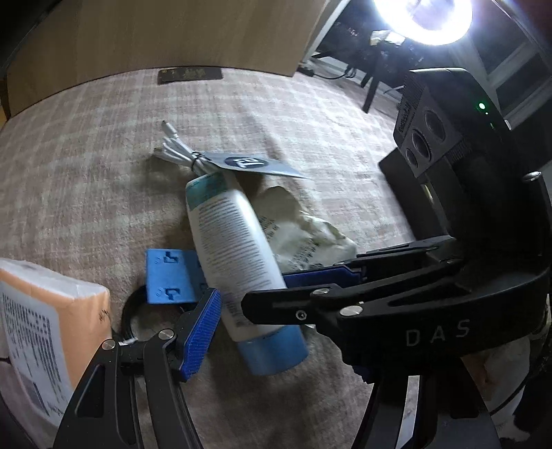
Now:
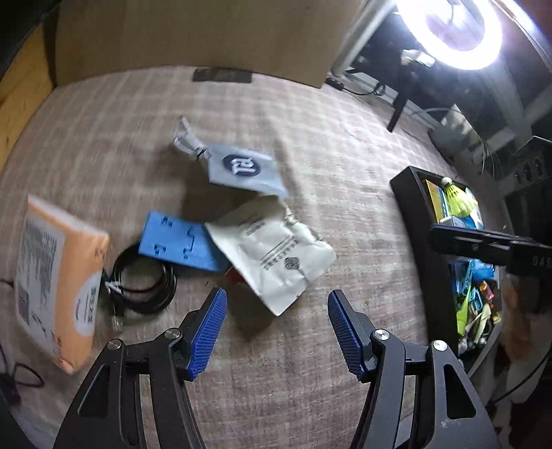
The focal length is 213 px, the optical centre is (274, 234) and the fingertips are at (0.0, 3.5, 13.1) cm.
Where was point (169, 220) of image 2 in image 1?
[173, 255]
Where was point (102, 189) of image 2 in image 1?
[80, 227]
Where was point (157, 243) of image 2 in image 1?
[167, 285]
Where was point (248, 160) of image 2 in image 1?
[249, 158]
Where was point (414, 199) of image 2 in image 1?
[407, 179]
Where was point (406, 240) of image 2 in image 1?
[404, 220]
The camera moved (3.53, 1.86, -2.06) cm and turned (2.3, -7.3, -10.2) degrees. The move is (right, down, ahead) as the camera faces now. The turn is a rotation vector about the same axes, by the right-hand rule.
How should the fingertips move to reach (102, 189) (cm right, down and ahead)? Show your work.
Match in image 1: (80, 227)
Lens distortion: noticeable, but triangulation still works here
With the camera's turn undone = (80, 227) rotated by (-2.3, 7.3, 10.2) degrees = (128, 207)
Disparity in x = 128 − 102 = 26 px
Pixels from centre = 128 − 274 = -146 px
Depth = (focal length × move right − pixels from centre × move ahead) ÷ disparity = (213 × 3.53 − (-146) × (-2.06)) ÷ 26 = (751.89 − 300.76) ÷ 26 = 451.13 ÷ 26 = 17.4 cm
Right of the camera ≈ -19.0 cm
Down from the camera ≈ -4.9 cm
From the fingertips = (right, down, depth) − fingertips = (-19.0, -4.9, 17.4) − (0.0, 3.5, 13.1) = (-19.0, -8.4, 4.3) cm
Between the fingers? no
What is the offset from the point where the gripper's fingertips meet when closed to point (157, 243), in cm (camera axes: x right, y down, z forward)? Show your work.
Match in image 1: (167, 285)
Lens distortion: too large to triangulate
Depth ≈ 15.6 cm
Right of the camera ≈ -9.6 cm
Down from the camera ≈ 0.7 cm
From the fingertips = (right, down, depth) − fingertips = (-9.6, 0.7, 15.6) − (0.0, 3.5, 13.1) = (-9.6, -2.8, 2.5) cm
Between the fingers? no
